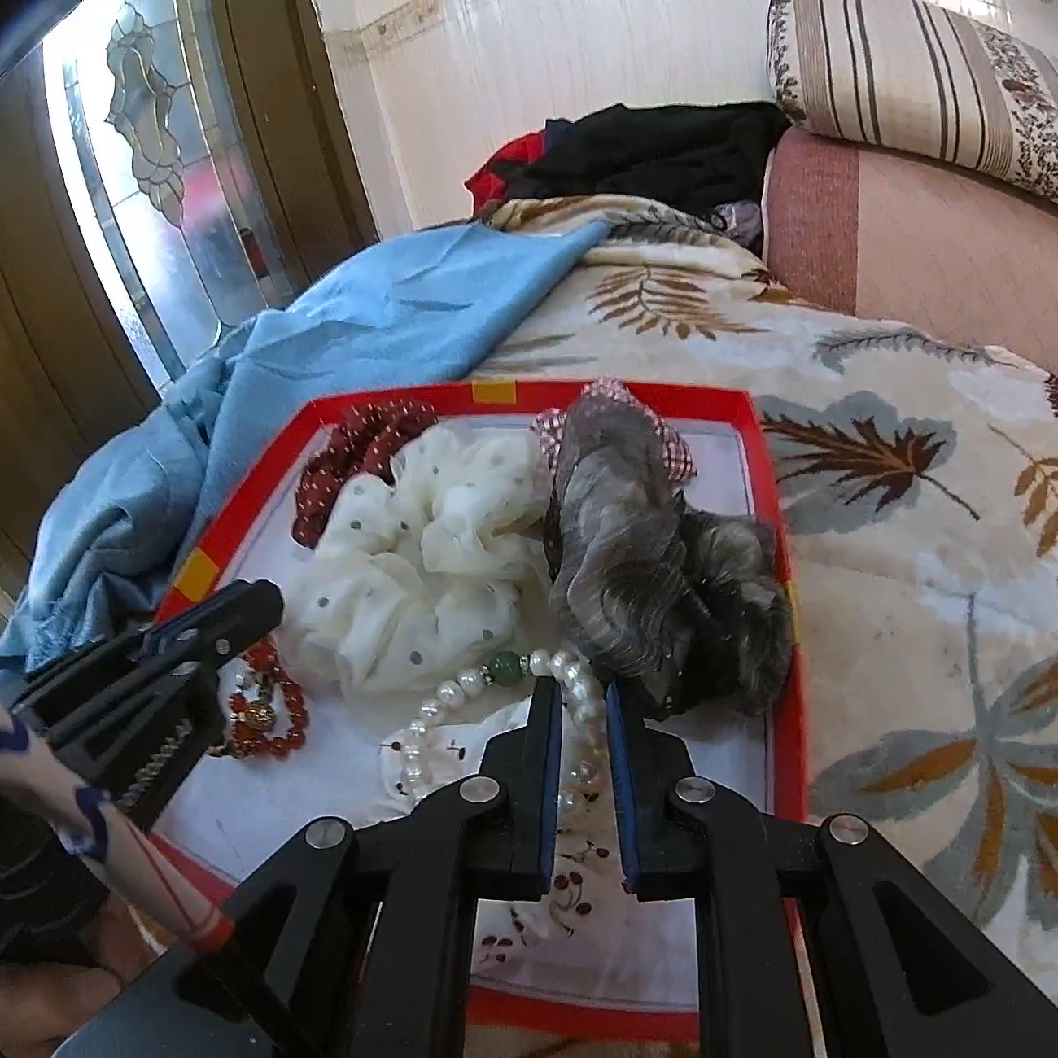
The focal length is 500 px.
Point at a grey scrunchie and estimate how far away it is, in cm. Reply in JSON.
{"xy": [644, 554], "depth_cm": 12.1}
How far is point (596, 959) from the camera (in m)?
0.111
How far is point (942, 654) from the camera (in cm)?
15.9
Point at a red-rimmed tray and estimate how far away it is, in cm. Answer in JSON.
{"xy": [768, 509], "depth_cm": 18.9}
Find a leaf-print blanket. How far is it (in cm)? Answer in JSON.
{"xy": [994, 570], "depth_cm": 17.7}
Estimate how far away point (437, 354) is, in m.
0.343
